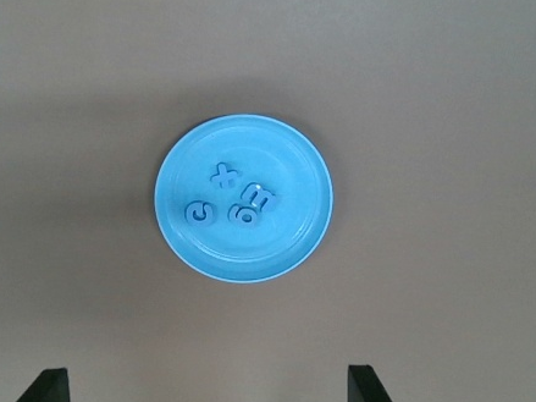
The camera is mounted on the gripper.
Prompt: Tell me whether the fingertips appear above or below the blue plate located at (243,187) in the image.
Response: below

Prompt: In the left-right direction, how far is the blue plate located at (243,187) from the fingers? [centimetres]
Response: right by 2

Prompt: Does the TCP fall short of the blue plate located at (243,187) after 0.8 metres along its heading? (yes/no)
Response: no

